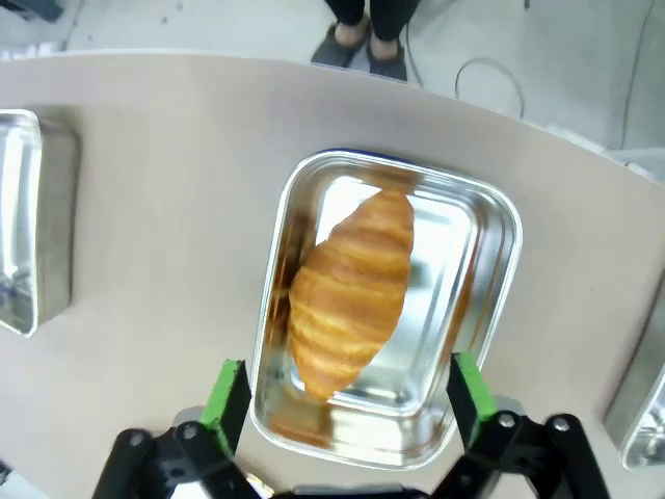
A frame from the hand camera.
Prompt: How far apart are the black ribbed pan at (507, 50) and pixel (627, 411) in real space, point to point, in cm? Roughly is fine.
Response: not visible

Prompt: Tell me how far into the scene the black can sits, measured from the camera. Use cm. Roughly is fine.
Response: not in the image

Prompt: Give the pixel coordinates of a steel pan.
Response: (488, 312)

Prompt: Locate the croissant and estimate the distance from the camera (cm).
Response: (352, 293), 20 cm

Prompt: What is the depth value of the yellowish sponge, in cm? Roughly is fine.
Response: not in the image

